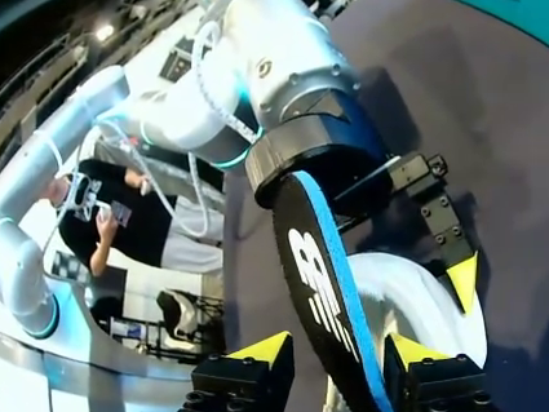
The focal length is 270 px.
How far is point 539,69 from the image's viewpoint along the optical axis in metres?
0.135

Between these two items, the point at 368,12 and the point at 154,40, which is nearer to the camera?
the point at 368,12

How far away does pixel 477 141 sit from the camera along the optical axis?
18.4 centimetres

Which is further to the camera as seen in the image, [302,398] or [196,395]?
[302,398]

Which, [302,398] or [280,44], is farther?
[302,398]

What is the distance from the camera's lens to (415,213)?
218 mm

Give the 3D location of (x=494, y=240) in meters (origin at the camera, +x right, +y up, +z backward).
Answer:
(0.157, -0.022, -0.149)

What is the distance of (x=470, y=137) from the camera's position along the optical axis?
0.624 ft

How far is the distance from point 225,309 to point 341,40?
0.586 metres

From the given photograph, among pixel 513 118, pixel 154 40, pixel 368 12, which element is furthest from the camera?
pixel 154 40

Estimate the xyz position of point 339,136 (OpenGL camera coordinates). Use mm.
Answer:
(34, 38, -142)

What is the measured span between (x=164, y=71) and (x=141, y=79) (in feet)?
1.469

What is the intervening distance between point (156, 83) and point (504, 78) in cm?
524.7

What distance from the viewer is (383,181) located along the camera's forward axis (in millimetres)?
168

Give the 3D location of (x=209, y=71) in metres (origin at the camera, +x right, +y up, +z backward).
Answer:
(-0.077, 0.145, -0.268)

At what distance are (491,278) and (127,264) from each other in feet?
10.329

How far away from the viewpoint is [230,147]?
0.315 m

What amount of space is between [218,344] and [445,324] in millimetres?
2367

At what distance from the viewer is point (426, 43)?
272 millimetres

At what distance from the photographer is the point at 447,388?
5.5cm

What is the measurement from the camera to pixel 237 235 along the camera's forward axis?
0.552 meters

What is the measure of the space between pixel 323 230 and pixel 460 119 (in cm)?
21.0

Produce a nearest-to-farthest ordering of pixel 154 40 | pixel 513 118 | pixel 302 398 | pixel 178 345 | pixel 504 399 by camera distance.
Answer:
pixel 504 399
pixel 513 118
pixel 302 398
pixel 178 345
pixel 154 40
